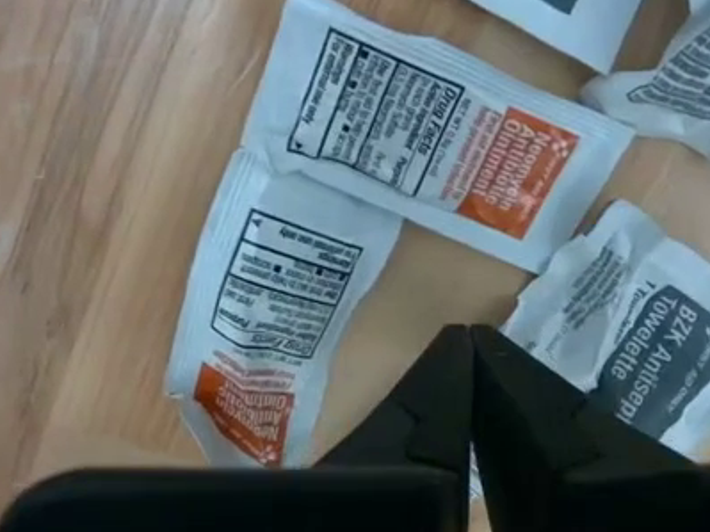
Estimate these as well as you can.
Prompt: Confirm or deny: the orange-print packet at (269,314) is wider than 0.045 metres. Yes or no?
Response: no

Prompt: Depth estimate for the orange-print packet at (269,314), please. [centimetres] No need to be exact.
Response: 10 centimetres

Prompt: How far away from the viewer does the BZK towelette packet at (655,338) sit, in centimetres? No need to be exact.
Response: 12 centimetres

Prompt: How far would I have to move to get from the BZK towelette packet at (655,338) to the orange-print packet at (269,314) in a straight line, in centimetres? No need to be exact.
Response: 8 centimetres

